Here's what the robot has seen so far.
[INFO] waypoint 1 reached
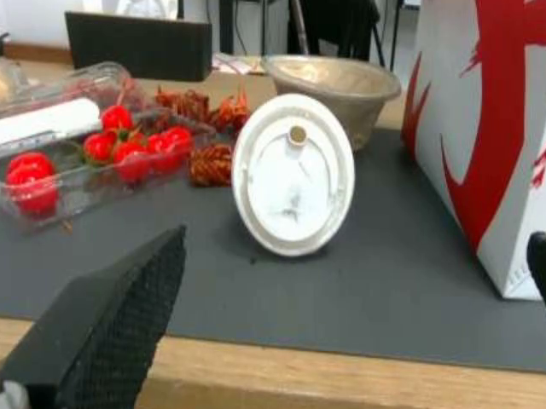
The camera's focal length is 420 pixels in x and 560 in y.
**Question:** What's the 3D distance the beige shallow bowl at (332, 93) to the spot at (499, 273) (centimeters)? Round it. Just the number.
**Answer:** 22

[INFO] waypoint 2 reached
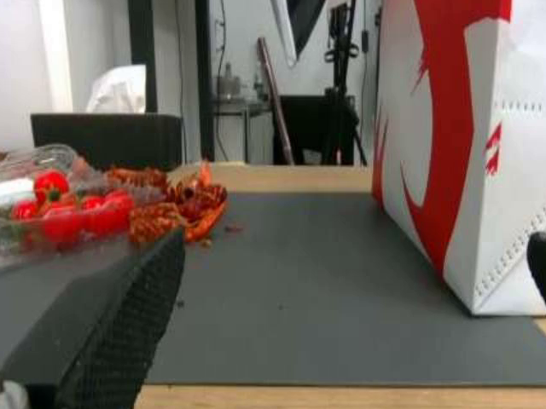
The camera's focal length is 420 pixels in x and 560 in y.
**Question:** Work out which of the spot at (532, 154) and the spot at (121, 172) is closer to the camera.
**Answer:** spot at (532, 154)

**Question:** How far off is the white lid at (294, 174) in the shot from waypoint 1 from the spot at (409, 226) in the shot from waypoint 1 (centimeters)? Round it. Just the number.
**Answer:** 12

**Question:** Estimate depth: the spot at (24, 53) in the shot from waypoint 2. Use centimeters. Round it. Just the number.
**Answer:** 81

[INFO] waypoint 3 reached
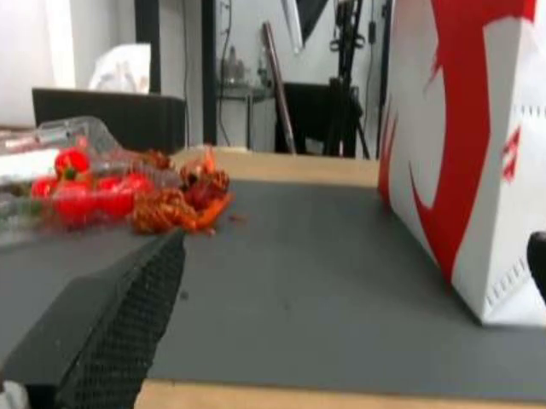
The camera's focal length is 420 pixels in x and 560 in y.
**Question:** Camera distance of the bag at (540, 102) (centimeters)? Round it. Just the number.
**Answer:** 21

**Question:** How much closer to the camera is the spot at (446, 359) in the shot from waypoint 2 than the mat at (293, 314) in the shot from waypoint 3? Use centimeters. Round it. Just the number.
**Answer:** 4

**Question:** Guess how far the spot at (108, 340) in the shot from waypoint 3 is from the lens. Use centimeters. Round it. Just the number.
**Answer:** 9

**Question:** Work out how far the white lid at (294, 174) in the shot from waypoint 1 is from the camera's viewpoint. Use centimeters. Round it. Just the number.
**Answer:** 30

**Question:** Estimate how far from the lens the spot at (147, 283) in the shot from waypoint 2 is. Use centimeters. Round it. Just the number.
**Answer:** 10

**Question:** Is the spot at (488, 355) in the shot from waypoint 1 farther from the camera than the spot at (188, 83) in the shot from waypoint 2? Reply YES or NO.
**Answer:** NO

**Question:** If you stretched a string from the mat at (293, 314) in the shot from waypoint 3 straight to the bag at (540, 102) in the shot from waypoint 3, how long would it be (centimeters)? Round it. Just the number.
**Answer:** 16

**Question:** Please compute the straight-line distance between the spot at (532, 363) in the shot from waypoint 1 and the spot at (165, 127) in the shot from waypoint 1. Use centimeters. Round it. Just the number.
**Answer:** 42

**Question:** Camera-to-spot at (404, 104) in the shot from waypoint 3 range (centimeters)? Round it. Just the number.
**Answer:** 36

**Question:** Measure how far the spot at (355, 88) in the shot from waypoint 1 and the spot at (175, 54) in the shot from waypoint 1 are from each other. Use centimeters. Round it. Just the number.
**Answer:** 35

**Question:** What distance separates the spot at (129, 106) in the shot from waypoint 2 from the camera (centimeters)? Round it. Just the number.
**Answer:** 79

